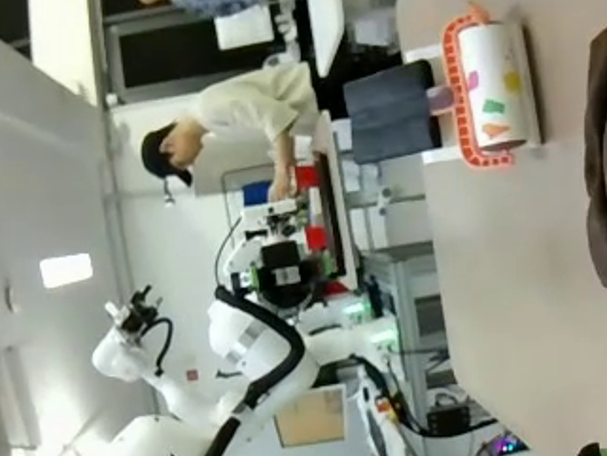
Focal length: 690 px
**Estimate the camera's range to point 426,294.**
Roughly 238.9 centimetres.

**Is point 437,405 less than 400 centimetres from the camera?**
Yep.

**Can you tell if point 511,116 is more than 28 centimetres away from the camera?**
Yep.

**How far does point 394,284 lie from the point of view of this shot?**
Roughly 235.9 centimetres.

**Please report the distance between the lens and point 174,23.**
Roughly 517.0 centimetres.

